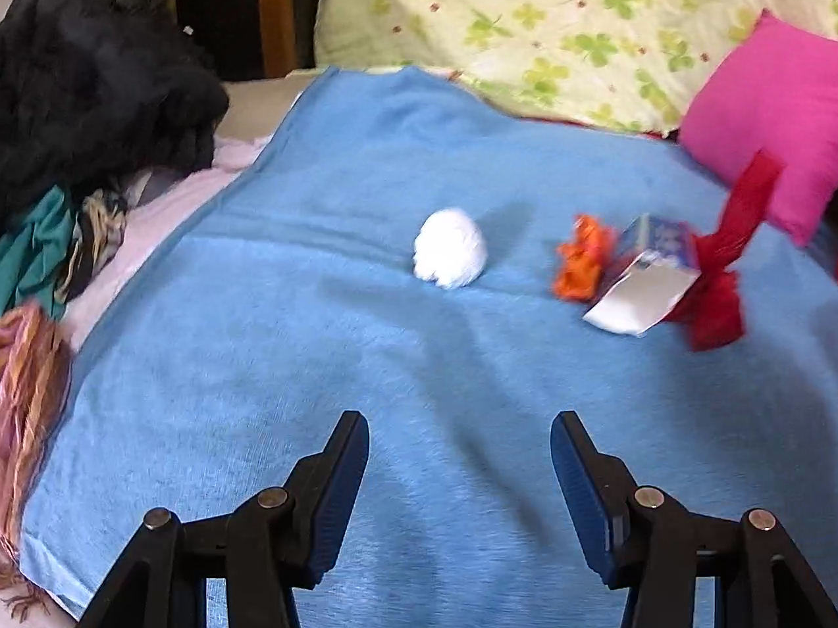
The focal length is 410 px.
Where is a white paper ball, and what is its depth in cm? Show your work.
Location: (450, 248)
Edges: (450, 208), (450, 289)
Size in the image = 289 - 208 = 81 px
Real size: about 5.8 cm
Distance = focal length * real size / size in the image = 410 * 5.8 / 81 = 29.4 cm
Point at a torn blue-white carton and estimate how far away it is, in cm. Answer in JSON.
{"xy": [644, 279], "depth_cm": 22.3}
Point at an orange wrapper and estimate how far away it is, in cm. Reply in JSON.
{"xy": [582, 258], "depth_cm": 26.6}
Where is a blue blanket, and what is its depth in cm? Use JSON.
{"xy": [391, 325], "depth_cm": 25.7}
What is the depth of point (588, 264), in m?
0.263
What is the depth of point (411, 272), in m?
0.300
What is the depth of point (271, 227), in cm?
34.9
